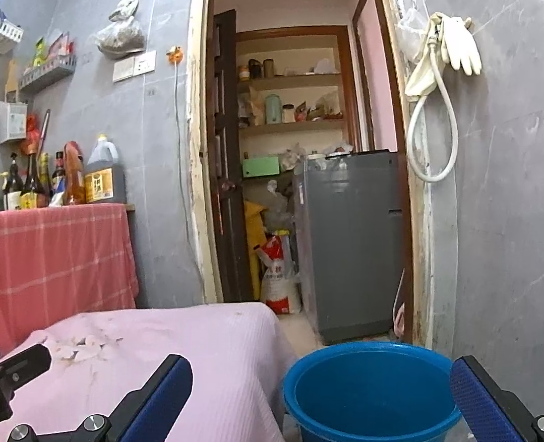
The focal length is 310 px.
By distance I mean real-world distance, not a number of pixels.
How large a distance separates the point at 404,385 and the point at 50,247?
759 mm

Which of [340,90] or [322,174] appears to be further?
[340,90]

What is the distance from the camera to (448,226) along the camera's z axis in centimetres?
90.3

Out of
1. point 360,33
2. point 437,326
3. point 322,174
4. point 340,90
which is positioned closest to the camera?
point 437,326

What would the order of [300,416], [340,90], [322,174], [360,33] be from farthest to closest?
[340,90], [360,33], [322,174], [300,416]

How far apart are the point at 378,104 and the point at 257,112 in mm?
874

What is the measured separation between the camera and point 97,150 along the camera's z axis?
90.0cm

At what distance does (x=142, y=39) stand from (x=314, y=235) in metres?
1.06

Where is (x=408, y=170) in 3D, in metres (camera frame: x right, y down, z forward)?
(0.445, -0.181, 0.952)

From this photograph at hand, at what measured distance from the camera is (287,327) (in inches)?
64.62

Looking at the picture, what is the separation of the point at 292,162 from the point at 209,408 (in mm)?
1953

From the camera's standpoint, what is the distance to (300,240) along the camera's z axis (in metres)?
1.64

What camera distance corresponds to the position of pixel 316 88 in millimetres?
2243

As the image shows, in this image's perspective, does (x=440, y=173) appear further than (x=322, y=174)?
No

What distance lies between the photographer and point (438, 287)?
3.019 feet

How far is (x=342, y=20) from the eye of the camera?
206.1cm

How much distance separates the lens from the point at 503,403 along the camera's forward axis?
57mm

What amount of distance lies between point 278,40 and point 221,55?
654 millimetres

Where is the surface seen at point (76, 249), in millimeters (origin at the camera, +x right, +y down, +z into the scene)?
(-473, 48, 638)

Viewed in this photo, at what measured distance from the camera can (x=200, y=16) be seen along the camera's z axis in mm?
939

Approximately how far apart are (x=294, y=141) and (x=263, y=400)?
211.3cm

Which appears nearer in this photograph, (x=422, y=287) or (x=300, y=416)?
(x=300, y=416)

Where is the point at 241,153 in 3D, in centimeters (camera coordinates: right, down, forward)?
(-22.9, -49.9, 225.1)
